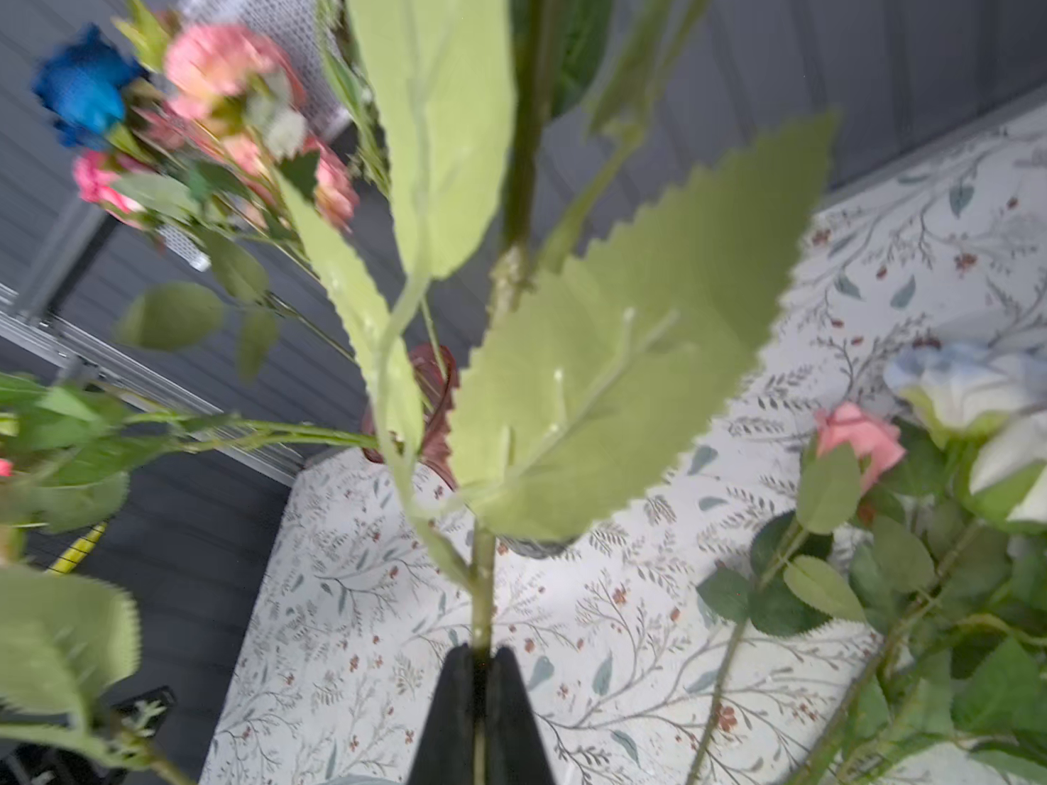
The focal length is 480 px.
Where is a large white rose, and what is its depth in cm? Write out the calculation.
Position in the image: (1040, 441)
Edges: (1039, 412), (1039, 522)
Span in the image = 522 - 412 = 110 px
Actual span: about 5.4 cm
Distance = focal length * actual span / span in the image = 480 * 5.4 / 110 = 23.6 cm
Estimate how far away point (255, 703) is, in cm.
65.3
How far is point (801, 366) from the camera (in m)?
0.403
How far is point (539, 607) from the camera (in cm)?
45.0
